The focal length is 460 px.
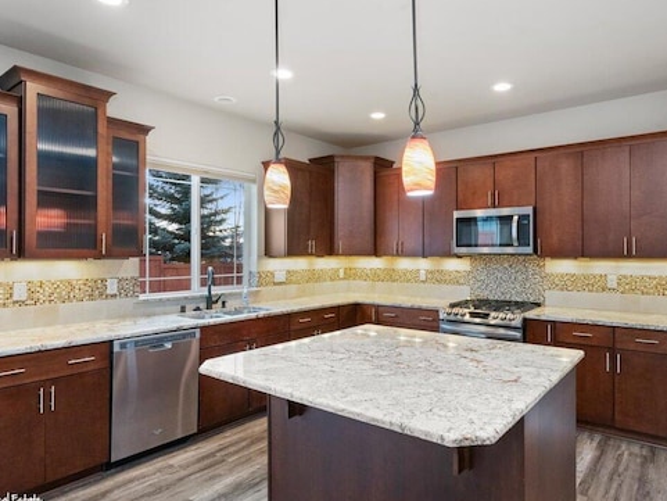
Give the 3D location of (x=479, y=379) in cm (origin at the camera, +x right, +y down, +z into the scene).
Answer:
(59, 52, 183)

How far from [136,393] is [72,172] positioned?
1508 millimetres

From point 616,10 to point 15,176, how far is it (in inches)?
142

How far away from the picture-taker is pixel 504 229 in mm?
4164

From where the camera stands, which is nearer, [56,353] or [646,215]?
[56,353]

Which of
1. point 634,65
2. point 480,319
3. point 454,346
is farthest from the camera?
point 480,319

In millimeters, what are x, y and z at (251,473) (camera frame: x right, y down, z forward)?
(-514, 1426, 3032)

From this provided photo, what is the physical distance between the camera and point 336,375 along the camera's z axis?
194cm

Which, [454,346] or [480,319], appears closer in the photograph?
[454,346]

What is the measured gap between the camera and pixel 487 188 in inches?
171

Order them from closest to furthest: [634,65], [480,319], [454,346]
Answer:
[454,346] → [634,65] → [480,319]

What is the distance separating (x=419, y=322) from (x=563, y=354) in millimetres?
2343

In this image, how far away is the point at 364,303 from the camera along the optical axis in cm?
490

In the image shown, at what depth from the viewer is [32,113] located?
9.63 ft

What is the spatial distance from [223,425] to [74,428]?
1181mm

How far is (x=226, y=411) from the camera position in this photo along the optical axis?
3774mm

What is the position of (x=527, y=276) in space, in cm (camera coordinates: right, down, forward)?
(191, 26, 442)

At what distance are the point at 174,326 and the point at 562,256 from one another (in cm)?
321

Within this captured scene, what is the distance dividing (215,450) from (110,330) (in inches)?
44.0

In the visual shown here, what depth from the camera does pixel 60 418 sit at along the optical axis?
2.87 meters

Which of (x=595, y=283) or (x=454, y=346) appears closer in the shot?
(x=454, y=346)

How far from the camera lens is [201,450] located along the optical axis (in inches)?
134

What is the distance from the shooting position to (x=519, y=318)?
3.77 meters
